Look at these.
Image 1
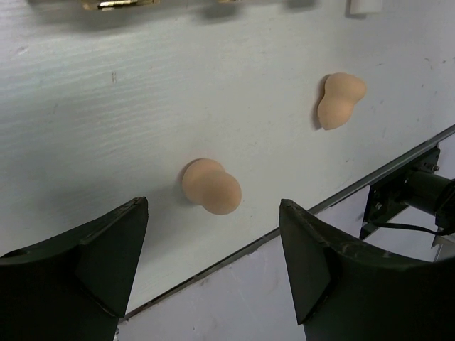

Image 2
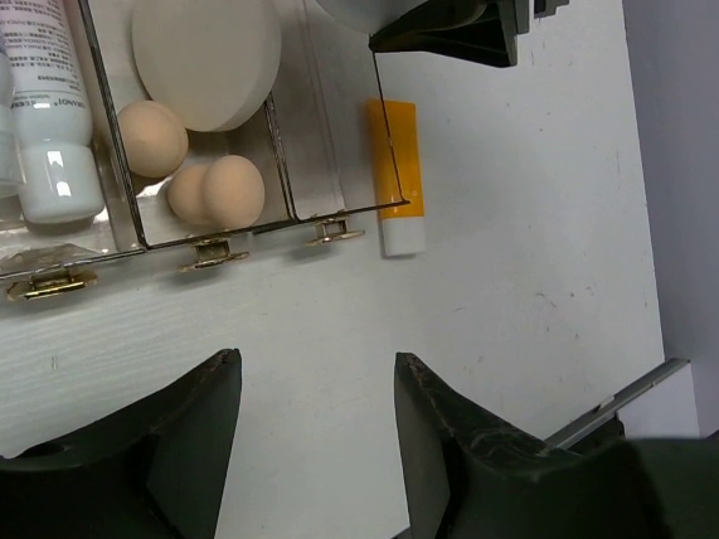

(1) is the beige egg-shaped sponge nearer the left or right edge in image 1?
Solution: right
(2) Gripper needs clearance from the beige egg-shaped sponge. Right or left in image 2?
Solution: right
